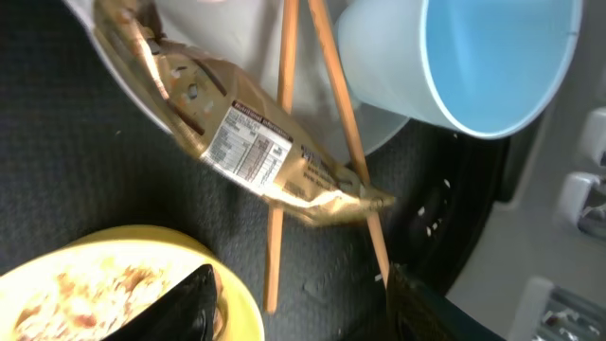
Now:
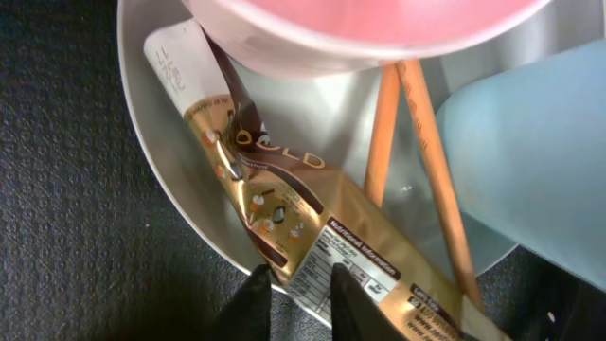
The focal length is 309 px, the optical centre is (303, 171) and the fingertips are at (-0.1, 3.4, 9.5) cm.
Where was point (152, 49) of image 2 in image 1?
out of view
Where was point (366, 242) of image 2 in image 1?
[265, 116]
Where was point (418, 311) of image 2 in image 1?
[309, 163]
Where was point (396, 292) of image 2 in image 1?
[292, 151]
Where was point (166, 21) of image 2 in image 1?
out of view
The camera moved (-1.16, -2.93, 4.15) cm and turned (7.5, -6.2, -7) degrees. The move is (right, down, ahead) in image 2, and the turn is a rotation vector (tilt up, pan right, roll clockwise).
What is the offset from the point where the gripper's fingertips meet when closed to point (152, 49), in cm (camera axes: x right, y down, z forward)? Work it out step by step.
In image 1: out of view, so can't triangulate
Estimated depth ≈ 9.1 cm
Right of the camera = (x − centre x) × depth ÷ focal length = (152 − 303) × 9.1 ÷ 309 = -4.4 cm
Down from the camera = (y − centre y) × depth ÷ focal length = (49 − 171) × 9.1 ÷ 309 = -3.6 cm
Offset = (right, down, depth) − fingertips = (-4.4, -3.6, 9.1) − (-0.1, 3.4, 9.5) = (-4.3, -7.0, -0.4) cm
Is that point where the fingertips would close? no
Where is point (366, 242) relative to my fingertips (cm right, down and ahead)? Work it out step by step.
In image 1: (265, 116)
Lens distortion: small
With the camera's turn undone = (265, 116) rotated by (-7.5, 6.2, 7) degrees = (303, 155)
Parallax in y = 155 − 242 = -87 px
Pixels from centre = 155 − 171 = -16 px
Depth = (focal length × move down − pixels from centre × move ahead) ÷ parallax = (309 × (-2.93) − (-16) × 4.15) ÷ (-87) = (-905.37 − (-66.4)) ÷ (-87) = -838.97 ÷ (-87) = 9.6 cm
Right of the camera = (x − centre x) × depth ÷ focal length = (366 − 303) × 9.6 ÷ 309 = 2.0 cm
Down from the camera = (y − centre y) × depth ÷ focal length = (242 − 171) × 9.6 ÷ 309 = 2.2 cm
Offset = (right, down, depth) − fingertips = (2.0, 2.2, 9.6) − (-0.1, 3.4, 9.5) = (2.1, -1.2, 0.1) cm
Is that point where the fingertips would close? maybe
